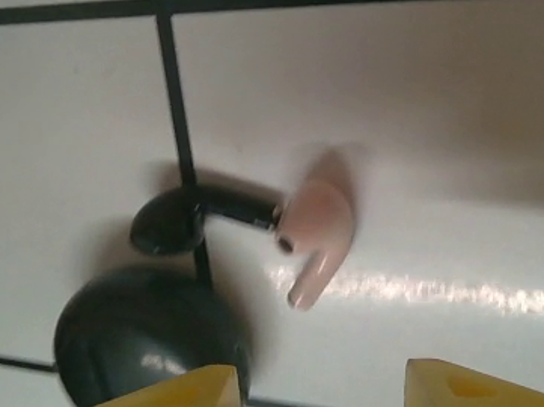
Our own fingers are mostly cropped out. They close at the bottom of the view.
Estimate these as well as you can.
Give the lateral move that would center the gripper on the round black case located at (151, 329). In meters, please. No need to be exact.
0.04 meters to the left.
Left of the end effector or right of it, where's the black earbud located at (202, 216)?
Easy: left.
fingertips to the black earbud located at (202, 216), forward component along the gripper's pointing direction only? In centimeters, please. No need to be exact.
5 centimeters.
